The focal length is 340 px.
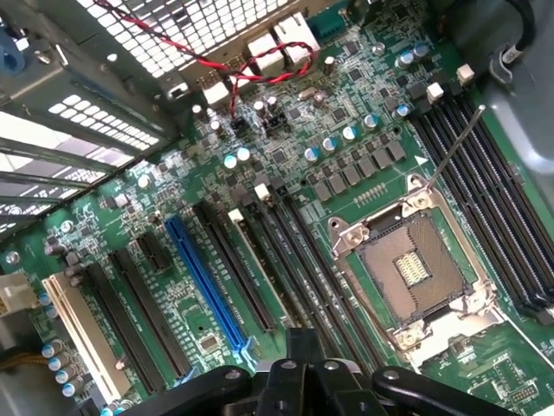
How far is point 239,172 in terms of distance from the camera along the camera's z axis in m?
0.217

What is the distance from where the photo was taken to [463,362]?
0.695 ft

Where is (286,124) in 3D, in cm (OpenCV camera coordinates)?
(0.6, -5.5, 21.6)

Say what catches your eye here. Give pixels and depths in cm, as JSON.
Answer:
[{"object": "open CPU socket", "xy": [415, 269], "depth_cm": 21.2}, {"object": "labelled ram", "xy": [260, 271], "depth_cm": 21.6}]

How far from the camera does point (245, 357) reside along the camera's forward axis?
0.200 m

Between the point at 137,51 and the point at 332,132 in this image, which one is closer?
the point at 137,51

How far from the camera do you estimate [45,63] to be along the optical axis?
108mm

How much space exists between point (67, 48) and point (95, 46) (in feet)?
0.068

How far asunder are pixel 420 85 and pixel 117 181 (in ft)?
0.654

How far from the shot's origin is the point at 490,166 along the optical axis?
207 millimetres

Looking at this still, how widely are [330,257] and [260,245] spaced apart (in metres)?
0.044

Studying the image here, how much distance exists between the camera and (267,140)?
21.6 centimetres

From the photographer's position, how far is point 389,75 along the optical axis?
212 mm

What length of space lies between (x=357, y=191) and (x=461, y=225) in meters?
0.069

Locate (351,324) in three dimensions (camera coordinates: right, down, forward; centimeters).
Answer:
(4.7, 7.0, 21.3)

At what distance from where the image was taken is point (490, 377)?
0.692 feet

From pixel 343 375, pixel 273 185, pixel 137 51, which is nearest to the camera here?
pixel 343 375

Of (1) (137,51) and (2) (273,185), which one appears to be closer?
(1) (137,51)
